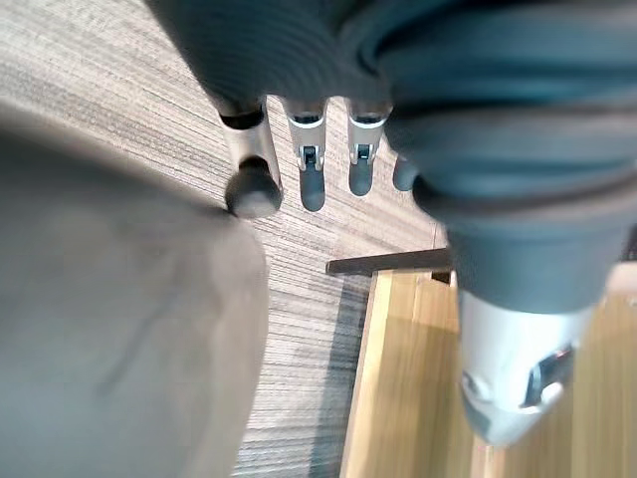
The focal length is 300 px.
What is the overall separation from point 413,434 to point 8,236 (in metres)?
0.479

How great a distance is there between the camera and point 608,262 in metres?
0.050

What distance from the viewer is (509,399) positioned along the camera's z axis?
0.220 feet

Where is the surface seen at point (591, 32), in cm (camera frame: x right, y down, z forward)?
(3.2, -2.6, 3.5)

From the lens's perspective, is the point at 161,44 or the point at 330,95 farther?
the point at 161,44

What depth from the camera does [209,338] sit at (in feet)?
0.451

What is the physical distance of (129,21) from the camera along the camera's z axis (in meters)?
0.348

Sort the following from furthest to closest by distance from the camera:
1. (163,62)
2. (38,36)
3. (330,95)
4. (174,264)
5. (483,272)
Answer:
(163,62) > (38,36) > (174,264) > (330,95) > (483,272)

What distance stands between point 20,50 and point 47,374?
39.5cm

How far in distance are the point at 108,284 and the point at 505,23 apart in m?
0.102

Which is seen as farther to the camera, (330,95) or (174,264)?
(174,264)

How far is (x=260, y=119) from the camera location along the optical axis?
0.106m

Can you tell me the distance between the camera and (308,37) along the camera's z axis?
60 mm

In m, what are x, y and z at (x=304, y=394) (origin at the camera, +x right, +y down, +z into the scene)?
(-0.034, 0.219, 0.444)

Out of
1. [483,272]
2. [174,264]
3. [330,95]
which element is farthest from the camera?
[174,264]

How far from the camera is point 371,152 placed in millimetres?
140

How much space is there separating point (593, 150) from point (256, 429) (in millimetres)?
459

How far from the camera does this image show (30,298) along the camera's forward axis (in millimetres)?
68

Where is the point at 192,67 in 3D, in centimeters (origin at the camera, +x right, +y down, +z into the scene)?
(-3.4, -4.5, 7.6)

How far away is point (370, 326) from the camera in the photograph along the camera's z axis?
0.420 metres

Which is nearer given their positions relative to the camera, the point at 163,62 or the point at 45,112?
the point at 45,112

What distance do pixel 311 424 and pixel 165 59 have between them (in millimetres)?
530

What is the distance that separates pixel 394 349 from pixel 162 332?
1.218 feet
